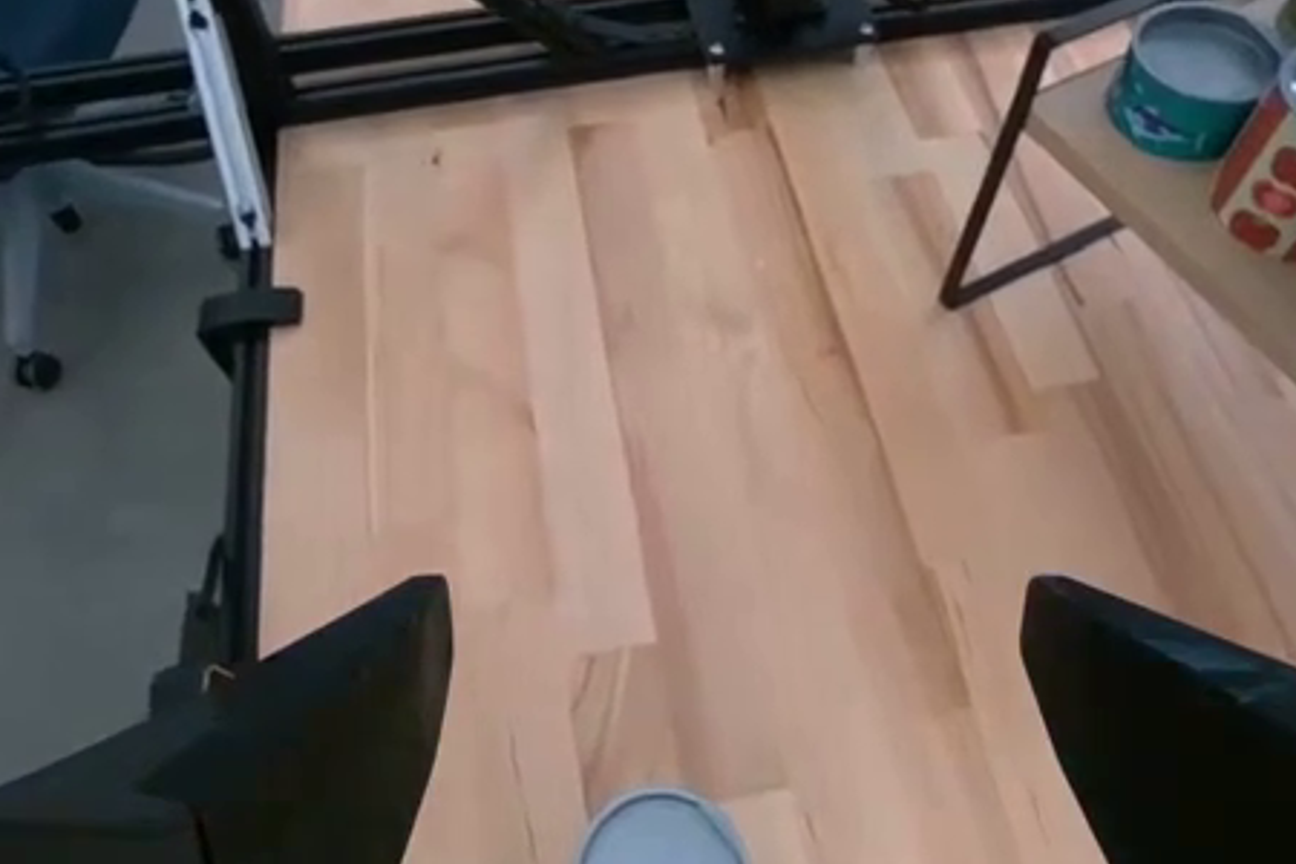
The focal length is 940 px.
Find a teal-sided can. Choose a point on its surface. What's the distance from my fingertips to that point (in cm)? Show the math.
Where the fingertips would meet: pixel (754, 609), depth ~ 10.9 cm
Teal-sided can: pixel (1199, 70), depth ~ 39.5 cm
Ahead = object depth - fingertip depth = 39.5 - 10.9 = 28.6 cm
Right of the fingertips ~ 21.8 cm
Down from the fingertips ~ -18.1 cm
Total distance = sqrt(ahead**2 + right**2 + down**2) = sqrt(28.6**2 + 21.8**2 + (-18.1)**2) = 40.3 cm
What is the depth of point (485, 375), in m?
0.54
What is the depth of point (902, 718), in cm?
43.5
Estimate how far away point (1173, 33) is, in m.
0.40
